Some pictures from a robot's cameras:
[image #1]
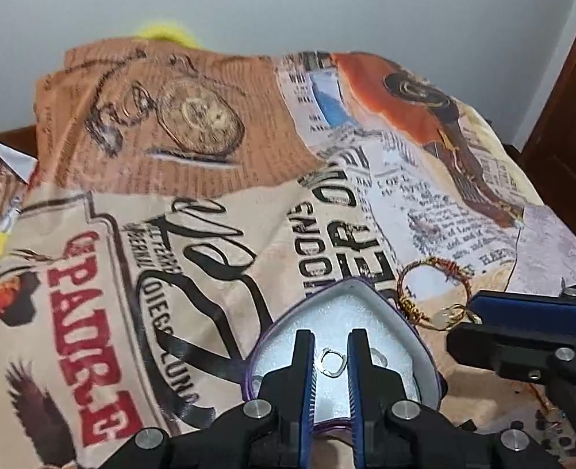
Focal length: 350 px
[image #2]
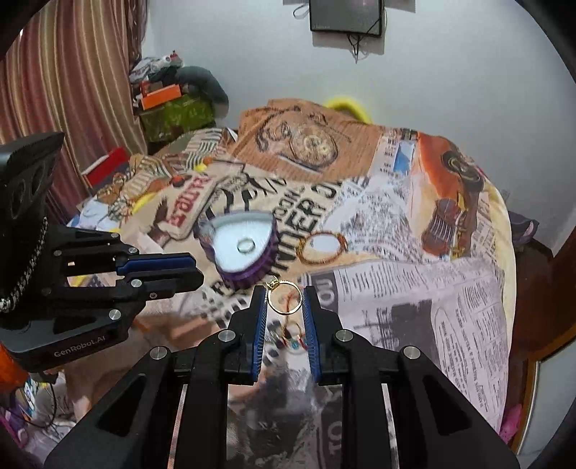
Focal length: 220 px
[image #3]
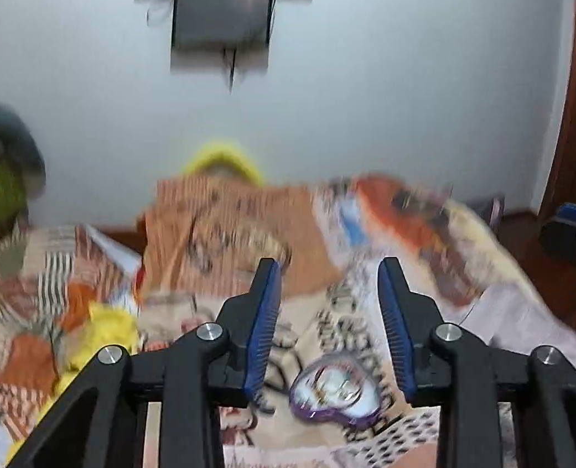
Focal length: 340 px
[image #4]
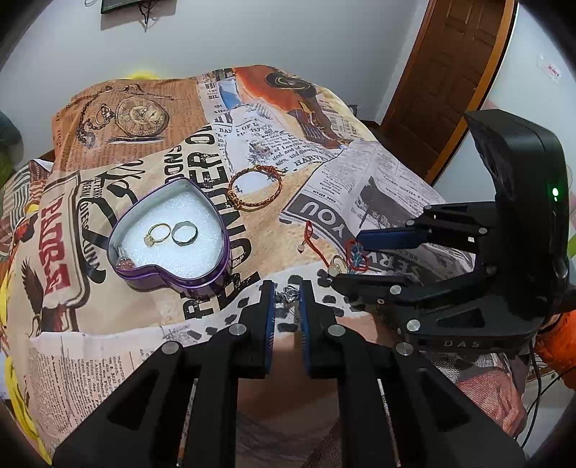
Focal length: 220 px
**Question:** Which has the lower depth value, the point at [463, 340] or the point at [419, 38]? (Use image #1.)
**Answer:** The point at [463, 340].

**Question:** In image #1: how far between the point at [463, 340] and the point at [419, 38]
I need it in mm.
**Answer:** About 1586 millimeters, straight-line.

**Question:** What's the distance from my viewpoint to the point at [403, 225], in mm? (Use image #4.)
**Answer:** 224 millimeters.

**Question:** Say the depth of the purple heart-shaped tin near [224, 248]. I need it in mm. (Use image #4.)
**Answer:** That's 153 millimeters.

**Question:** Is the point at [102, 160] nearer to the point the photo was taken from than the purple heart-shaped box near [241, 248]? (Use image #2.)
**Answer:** No.

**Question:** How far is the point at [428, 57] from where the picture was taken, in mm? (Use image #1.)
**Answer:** Close to 1390 millimeters.

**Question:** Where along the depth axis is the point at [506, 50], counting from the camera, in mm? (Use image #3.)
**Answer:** Somewhere near 1402 millimeters.

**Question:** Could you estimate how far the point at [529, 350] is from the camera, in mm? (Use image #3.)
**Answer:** Roughly 385 millimeters from the viewpoint.

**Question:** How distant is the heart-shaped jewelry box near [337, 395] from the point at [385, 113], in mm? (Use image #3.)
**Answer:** I'd say 1427 millimeters.

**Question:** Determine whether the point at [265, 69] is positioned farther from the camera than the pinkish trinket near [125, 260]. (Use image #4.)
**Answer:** Yes.

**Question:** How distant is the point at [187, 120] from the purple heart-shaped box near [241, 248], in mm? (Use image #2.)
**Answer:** roughly 1529 millimeters

